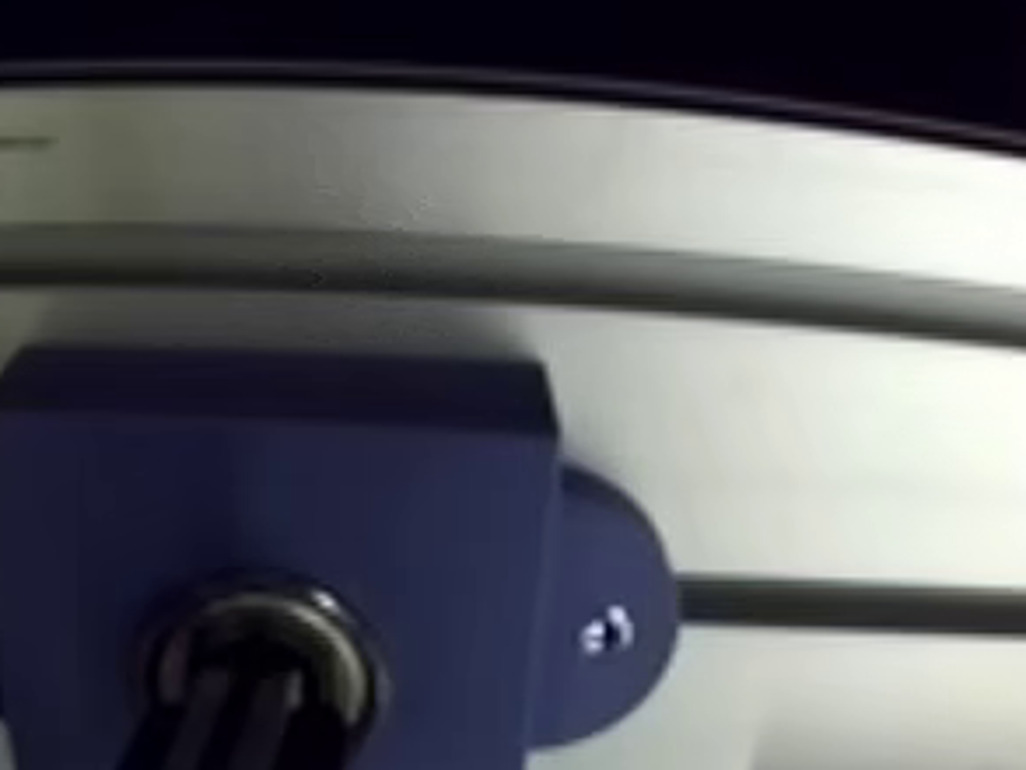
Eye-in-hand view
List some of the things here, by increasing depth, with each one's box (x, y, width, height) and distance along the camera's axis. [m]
1. round metal bushing: [147, 581, 238, 154], 0.175 m
2. metal screw: [578, 606, 59, 52], 0.196 m

